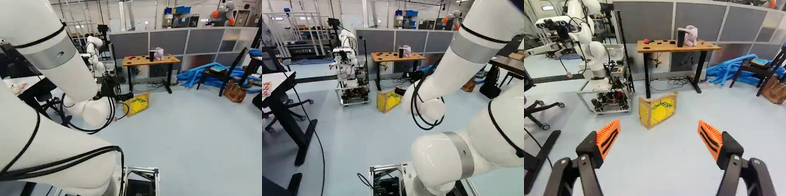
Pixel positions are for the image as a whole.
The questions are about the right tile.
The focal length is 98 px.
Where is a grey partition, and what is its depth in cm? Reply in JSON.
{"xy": [643, 21], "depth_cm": 142.7}
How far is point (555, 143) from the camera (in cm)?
100.5
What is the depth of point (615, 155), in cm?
92.8
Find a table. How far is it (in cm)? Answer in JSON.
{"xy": [655, 48], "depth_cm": 116.6}
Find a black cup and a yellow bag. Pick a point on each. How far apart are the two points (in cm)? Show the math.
Black cup: pixel (680, 38), depth ≈ 116.7 cm
Yellow bag: pixel (663, 107), depth ≈ 117.4 cm
Difference in the image plane ≈ 85.1 cm
Depth difference = 117.4 - 116.7 = 0.7 cm
Total distance = √(difference in the image plane² + depth difference²) = √(85.1² + 0.7²) = 85.1 cm
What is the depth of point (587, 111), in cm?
135.8
